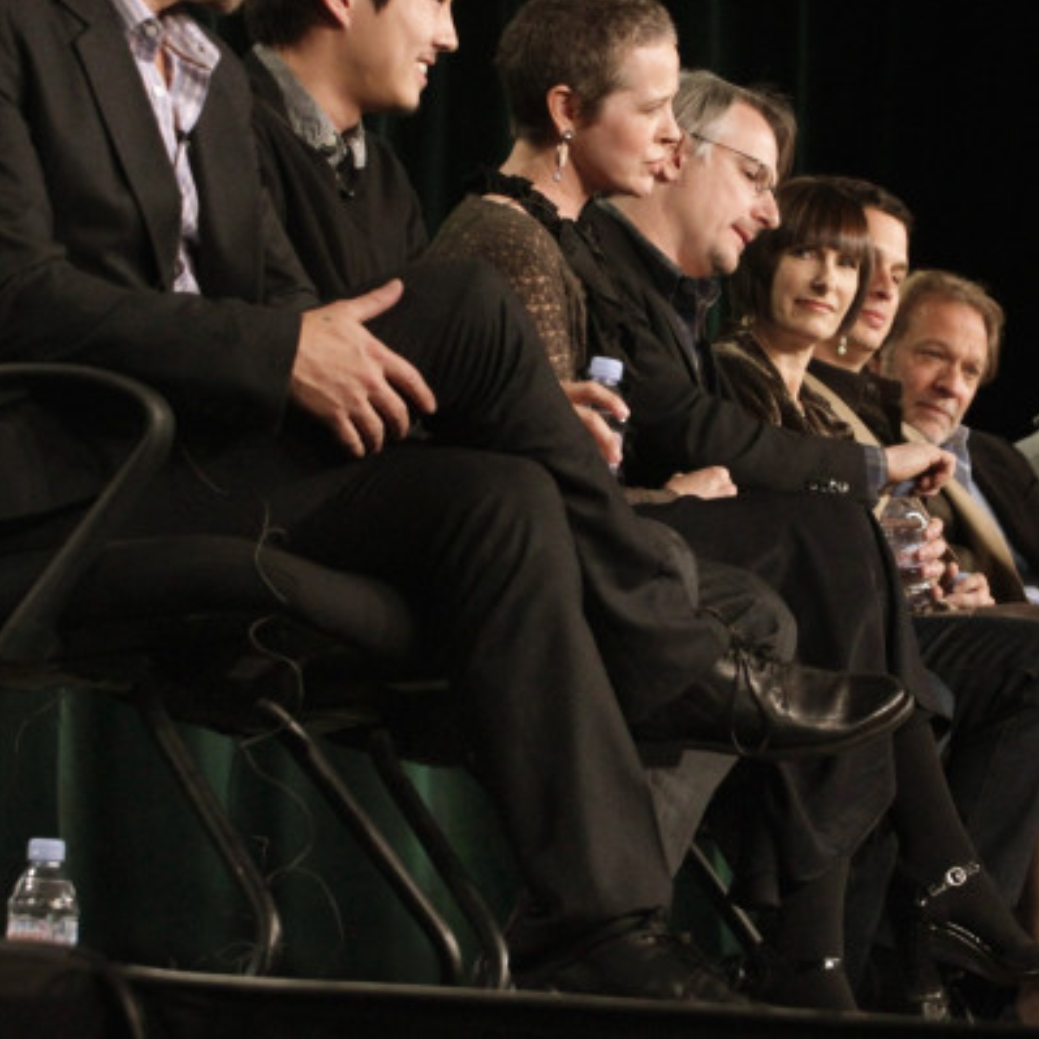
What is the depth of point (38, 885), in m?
7.18
